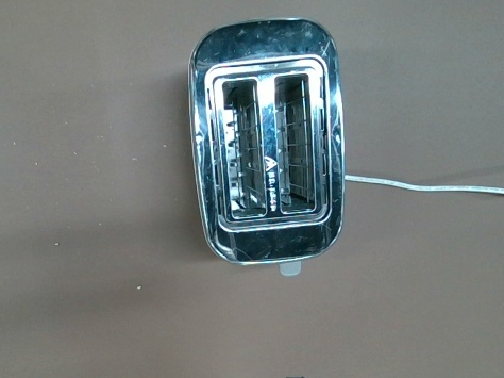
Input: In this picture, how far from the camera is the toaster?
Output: 0.42m.
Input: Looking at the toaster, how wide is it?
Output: 0.15m.
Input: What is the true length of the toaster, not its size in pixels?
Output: 0.24m.
